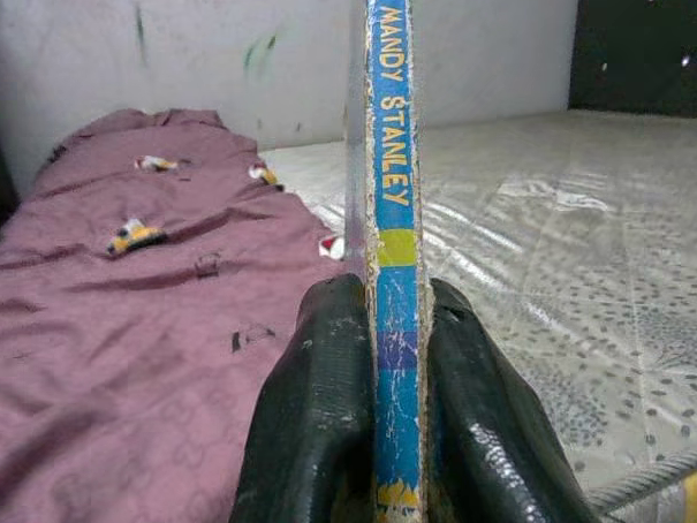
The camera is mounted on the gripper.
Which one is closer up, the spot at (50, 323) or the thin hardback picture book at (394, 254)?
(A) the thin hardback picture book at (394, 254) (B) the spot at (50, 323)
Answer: A
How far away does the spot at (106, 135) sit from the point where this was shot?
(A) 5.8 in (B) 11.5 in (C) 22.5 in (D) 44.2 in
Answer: D
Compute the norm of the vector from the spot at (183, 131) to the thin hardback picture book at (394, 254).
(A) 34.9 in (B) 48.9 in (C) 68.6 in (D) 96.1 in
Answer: B
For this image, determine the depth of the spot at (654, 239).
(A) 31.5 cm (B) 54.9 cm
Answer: B
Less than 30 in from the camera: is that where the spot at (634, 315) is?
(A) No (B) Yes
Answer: B
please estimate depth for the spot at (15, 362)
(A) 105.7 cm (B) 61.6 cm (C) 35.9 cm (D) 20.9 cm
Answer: C
